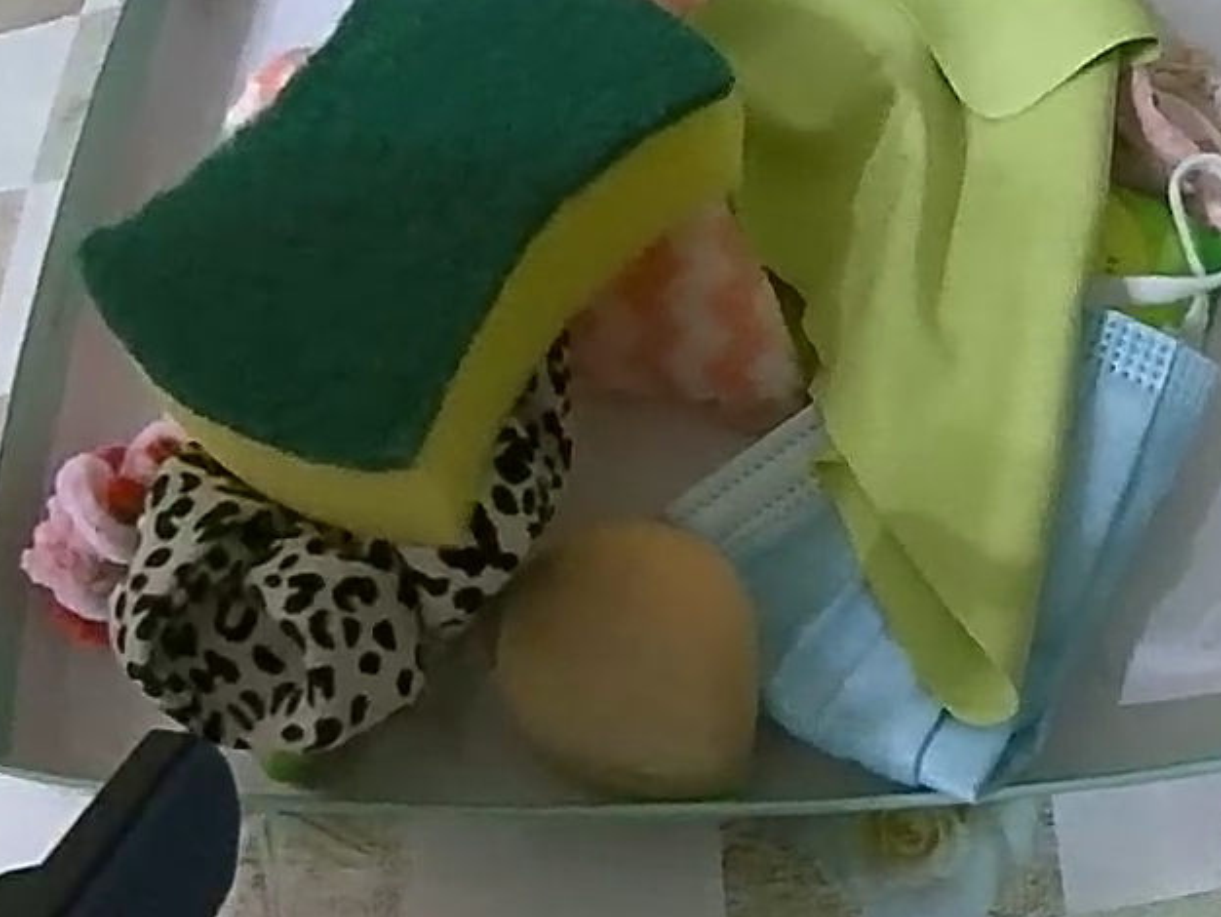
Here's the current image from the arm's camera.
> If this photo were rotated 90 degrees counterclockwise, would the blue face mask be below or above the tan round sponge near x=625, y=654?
Above
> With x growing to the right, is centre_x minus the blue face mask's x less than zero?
Yes
